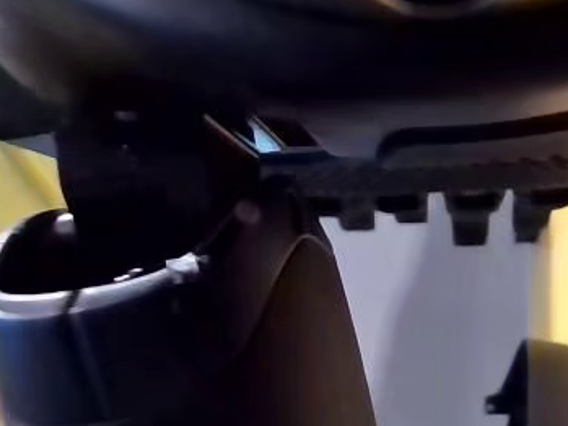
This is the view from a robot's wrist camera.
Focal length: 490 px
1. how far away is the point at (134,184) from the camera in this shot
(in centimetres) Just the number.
7.0
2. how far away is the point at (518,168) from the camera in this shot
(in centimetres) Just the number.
6.6
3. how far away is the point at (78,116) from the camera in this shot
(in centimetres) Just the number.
7.4
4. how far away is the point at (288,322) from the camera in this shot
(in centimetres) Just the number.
6.5
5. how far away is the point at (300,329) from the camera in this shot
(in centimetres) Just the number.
6.6
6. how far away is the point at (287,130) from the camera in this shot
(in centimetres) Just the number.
7.1
